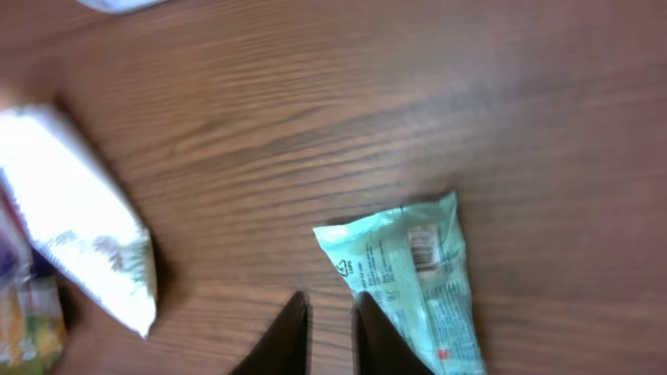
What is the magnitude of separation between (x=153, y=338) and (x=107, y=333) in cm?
4.8

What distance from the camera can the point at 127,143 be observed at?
267 millimetres

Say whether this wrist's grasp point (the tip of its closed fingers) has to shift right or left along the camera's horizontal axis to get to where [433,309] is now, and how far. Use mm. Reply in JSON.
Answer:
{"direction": "right", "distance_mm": 55}

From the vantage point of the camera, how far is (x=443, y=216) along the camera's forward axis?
193 millimetres

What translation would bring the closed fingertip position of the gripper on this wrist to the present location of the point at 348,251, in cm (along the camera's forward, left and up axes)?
(10.1, -1.1, -0.3)

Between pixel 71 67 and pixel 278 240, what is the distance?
0.232 metres

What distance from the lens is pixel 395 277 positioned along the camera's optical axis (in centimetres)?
18.4

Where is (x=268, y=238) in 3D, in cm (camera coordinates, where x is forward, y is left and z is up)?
(23.6, 4.3, -3.6)

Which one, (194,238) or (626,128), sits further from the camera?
(194,238)

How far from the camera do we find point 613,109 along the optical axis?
0.176 meters

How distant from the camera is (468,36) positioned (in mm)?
194

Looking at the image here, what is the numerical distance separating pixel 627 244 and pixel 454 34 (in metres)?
0.147

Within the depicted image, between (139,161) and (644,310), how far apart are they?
339 millimetres

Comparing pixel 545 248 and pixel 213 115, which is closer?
pixel 545 248

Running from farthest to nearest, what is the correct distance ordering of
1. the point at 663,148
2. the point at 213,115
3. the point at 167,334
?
the point at 167,334 > the point at 213,115 > the point at 663,148

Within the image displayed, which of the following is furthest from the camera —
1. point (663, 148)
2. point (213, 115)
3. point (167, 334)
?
point (167, 334)

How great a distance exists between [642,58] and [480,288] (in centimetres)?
14.6

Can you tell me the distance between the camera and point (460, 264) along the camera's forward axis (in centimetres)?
18.8

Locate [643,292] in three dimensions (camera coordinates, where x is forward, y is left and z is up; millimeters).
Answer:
(176, -164, -56)

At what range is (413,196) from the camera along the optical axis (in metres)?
0.207

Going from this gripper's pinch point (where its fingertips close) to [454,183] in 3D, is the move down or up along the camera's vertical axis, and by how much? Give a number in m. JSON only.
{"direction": "up", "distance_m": 0.036}

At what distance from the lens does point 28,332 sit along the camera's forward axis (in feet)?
0.812

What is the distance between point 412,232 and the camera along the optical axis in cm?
19.1

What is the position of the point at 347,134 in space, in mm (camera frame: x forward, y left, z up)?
(217, -11, 33)

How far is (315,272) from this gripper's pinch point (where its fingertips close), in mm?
135

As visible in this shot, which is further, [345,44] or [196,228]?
[196,228]

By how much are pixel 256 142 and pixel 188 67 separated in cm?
8.0
